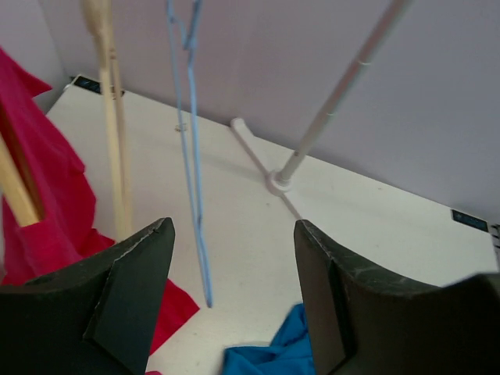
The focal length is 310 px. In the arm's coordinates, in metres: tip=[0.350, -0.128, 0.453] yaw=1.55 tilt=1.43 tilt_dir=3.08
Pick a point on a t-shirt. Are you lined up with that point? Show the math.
T-shirt: pixel (273, 355)
Where the gripper would land if lowered vertically: (168, 329)
Offset right in the image ≈ 0.175 m
Offset up in the image ≈ -0.036 m
Image right, in the arm's axes = (cos(yaw), sin(yaw)) = (cos(1.55), sin(1.55)) = (0.021, 1.000)
Image up, in the arm's axes = (-sin(yaw), cos(yaw)) = (-1.000, 0.021)
Move = offset right × image right + offset up × image up = 0.175 × (0.021, 1.000) + (-0.036) × (-1.000, 0.021) = (0.040, 0.174) m
Target = tip + move = (0.350, -0.128) + (0.040, 0.174) = (0.390, 0.046) m
Length of the move = √(0.040² + 0.174²) = 0.179 m
Lined up (within 0.02 m)? 0.179 ≥ 0.02, so no
